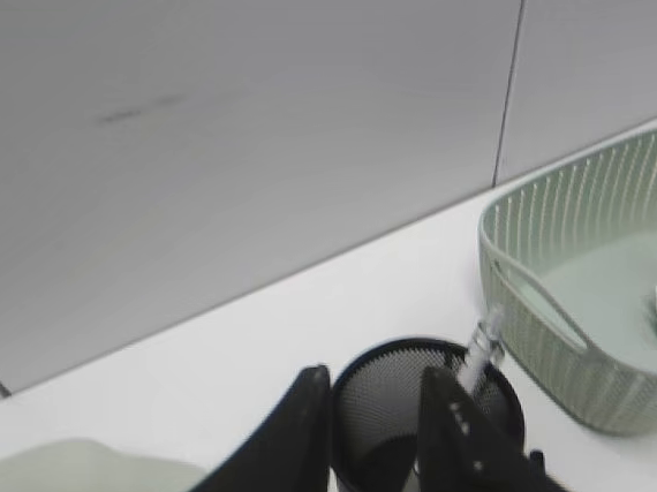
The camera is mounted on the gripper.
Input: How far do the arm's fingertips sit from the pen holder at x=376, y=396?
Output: 5.9 inches.
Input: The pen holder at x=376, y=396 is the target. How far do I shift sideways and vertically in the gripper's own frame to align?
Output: Right: 0.1 inches; down: 3.2 inches.
